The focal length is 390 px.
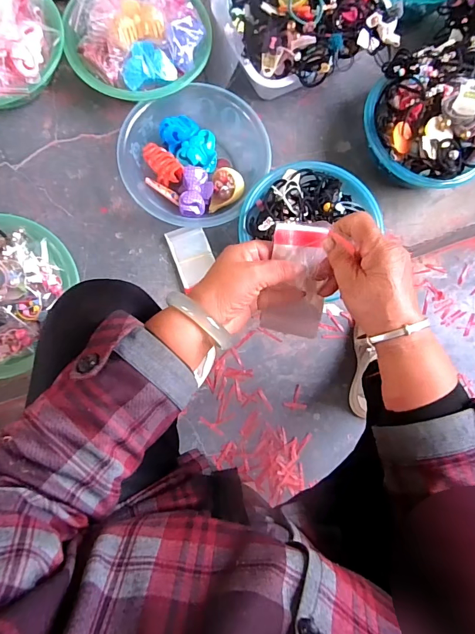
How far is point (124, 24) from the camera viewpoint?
0.582 m

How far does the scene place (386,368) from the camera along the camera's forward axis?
33.0 centimetres

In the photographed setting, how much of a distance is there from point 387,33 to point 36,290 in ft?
2.253

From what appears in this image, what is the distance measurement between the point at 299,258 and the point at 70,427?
260 mm

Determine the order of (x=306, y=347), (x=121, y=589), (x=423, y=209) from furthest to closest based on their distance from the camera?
(x=306, y=347) > (x=423, y=209) > (x=121, y=589)

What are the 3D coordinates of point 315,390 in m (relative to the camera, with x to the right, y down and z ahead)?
(0.170, 0.160, 0.839)

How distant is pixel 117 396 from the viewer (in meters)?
0.312

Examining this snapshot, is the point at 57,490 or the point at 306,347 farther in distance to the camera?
the point at 306,347

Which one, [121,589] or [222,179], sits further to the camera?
[222,179]

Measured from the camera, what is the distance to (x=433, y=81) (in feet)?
2.024

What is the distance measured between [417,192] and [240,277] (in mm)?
538

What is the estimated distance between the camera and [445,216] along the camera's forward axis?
71.4 centimetres

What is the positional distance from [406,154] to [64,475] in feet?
2.187

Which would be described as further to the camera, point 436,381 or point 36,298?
point 36,298

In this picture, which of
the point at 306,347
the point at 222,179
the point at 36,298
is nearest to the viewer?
the point at 36,298

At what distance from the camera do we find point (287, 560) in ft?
0.832

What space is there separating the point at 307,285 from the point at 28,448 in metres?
0.286

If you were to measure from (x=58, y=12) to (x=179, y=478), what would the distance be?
756 millimetres

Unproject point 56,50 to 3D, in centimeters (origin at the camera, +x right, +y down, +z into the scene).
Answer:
(-28.9, -42.5, 61.6)

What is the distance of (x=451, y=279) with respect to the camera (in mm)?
899

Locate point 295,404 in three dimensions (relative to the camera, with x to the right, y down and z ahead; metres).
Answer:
(0.125, 0.186, 0.827)

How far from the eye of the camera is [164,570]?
0.805ft

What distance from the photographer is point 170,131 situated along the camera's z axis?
0.630 meters
